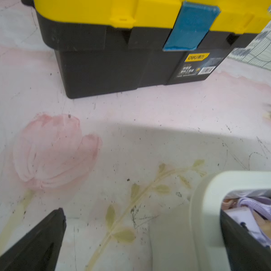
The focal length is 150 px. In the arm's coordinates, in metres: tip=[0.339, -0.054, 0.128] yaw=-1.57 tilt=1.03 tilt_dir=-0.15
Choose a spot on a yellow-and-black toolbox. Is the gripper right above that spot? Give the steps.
Yellow-and-black toolbox: at (146, 47)
Going straight down, the gripper lands at: (113, 224)
Error right in the image ≈ 0.015 m
Error up in the image ≈ 0.187 m
Image right, in the arm's axes = (cos(yaw), sin(yaw)) = (cos(-1.57), sin(-1.57)) = (0.001, -1.000)
Image up, in the arm's axes = (-sin(yaw), cos(yaw)) = (1.000, 0.001)
Move = error right · image right + error up · image up = 0.015 · (0.001, -1.000) + 0.187 · (1.000, 0.001) = (0.187, -0.015) m
Goal = tip + move = (0.339, -0.054) + (0.187, -0.015) = (0.526, -0.069) m
Length of the move = √(0.187² + (-0.015)²) = 0.188 m
Lined up (within 0.02 m)? 0.188 ≥ 0.02, so no
